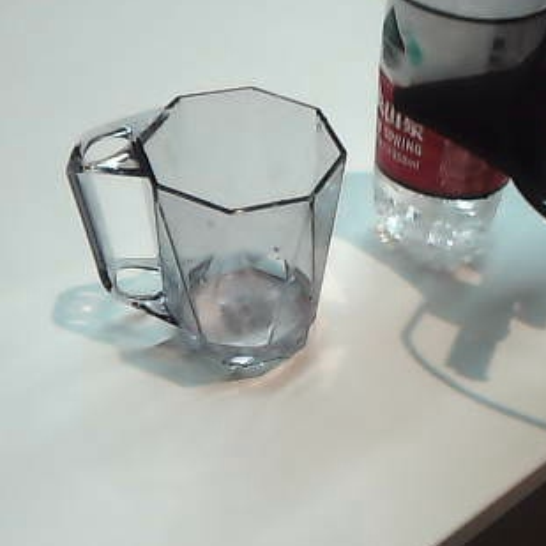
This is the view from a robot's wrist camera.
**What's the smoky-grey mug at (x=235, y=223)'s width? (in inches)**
4.2in

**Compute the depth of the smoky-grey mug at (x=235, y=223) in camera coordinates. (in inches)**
11.6in

